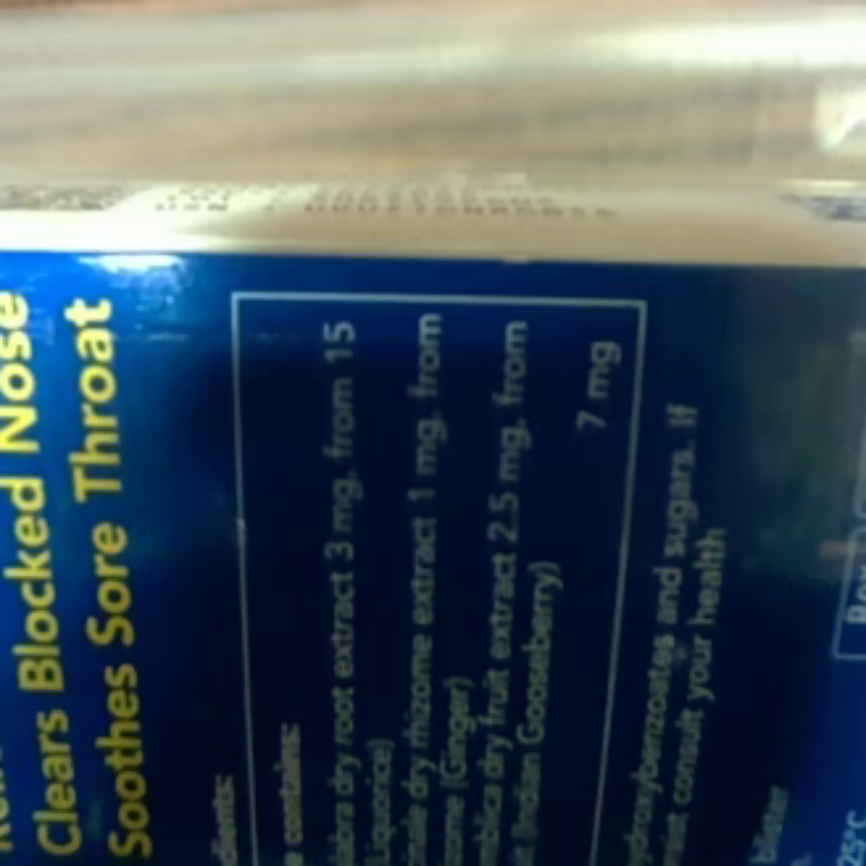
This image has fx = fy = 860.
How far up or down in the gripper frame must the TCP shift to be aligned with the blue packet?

Moving 4.7 cm up aligns it.

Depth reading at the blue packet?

The camera is 5.0 cm from the blue packet.

